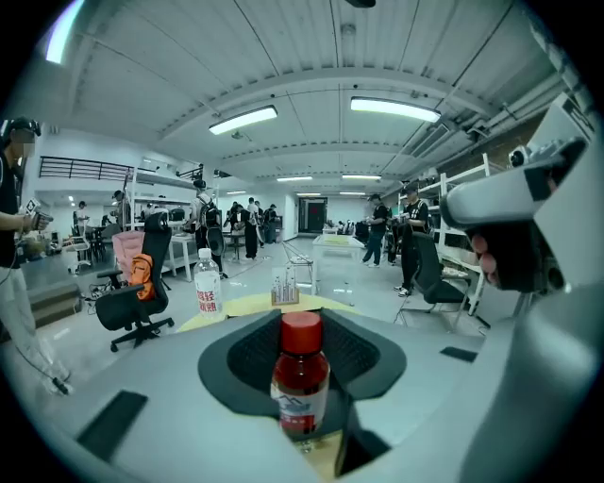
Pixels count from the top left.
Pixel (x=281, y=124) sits 2.26 m from the camera.
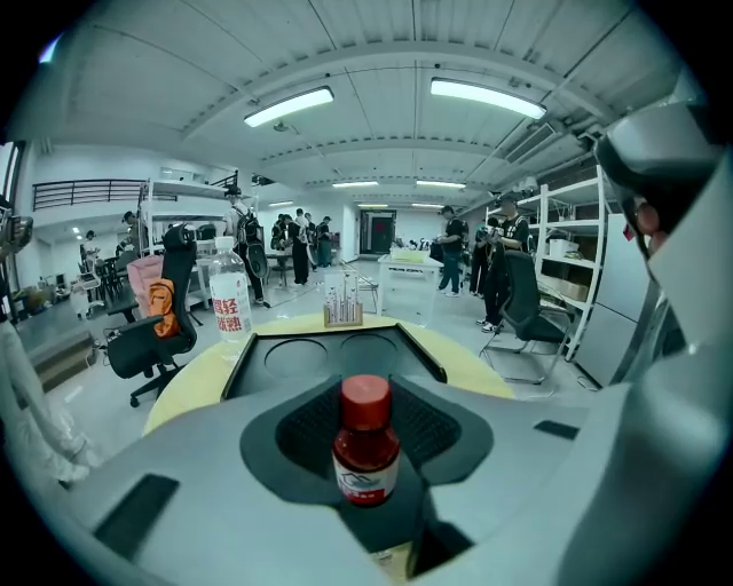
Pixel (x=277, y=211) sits 4.95 m from the camera.
